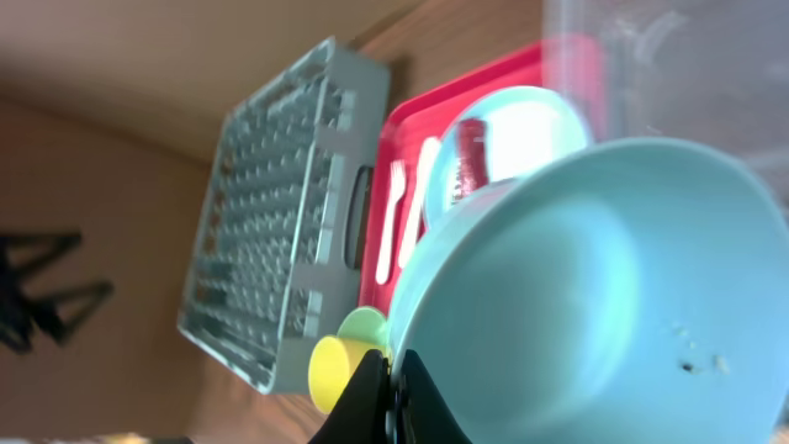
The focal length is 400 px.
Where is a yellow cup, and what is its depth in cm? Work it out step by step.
Pixel: (338, 353)
Edge pixels: (309, 392), (357, 340)
Span in pixels = √((357 - 309)² + (392 - 340)²) = 71 px
Real span ≈ 7.6 cm
Distance from the camera = focal length × real span / span in pixels = 400 × 7.6 / 71 = 42.8 cm
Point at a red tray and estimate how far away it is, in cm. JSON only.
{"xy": [421, 119], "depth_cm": 51.7}
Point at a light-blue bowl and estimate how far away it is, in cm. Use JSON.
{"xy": [589, 310], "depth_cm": 15.0}
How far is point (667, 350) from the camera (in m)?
0.143
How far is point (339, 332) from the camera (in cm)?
47.6
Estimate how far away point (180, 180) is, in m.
0.937
